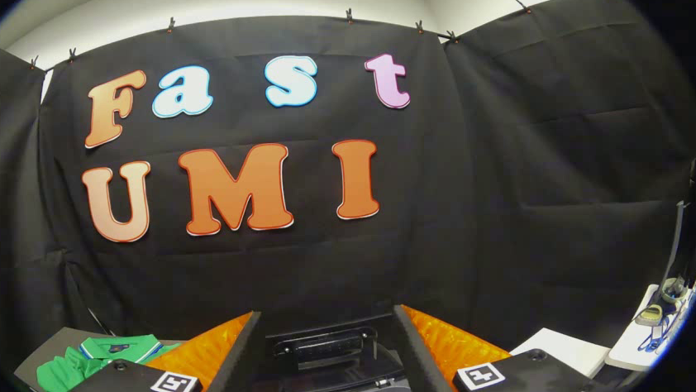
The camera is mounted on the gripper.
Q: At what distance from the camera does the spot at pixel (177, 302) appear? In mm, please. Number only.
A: 840
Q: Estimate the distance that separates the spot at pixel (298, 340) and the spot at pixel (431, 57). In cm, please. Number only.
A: 140.1
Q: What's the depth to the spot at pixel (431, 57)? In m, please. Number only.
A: 1.137
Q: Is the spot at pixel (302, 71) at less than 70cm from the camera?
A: no
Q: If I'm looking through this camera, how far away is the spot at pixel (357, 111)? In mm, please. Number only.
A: 1017
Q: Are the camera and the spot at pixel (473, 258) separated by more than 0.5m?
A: yes
